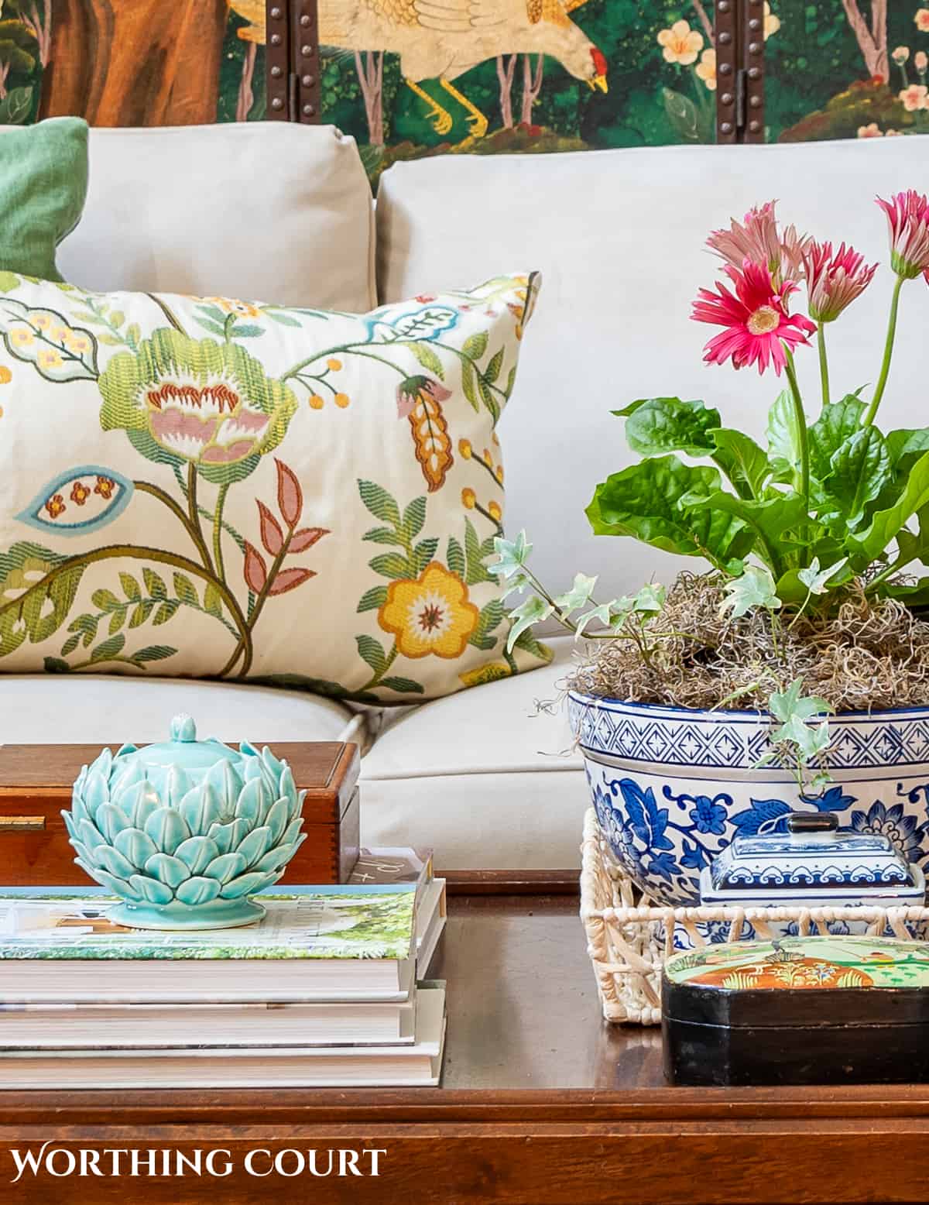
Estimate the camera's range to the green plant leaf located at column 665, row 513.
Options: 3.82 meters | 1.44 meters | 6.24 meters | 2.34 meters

1.44 meters

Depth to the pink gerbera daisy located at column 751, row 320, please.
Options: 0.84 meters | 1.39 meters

1.39 meters

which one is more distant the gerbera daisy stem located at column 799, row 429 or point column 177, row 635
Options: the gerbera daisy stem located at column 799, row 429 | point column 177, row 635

point column 177, row 635

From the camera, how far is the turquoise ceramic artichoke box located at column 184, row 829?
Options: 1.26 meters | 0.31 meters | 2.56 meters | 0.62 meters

1.26 meters

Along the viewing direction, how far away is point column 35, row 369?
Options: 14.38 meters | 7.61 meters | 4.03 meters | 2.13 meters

2.13 meters

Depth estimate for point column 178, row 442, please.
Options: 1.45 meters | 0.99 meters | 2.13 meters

2.13 meters

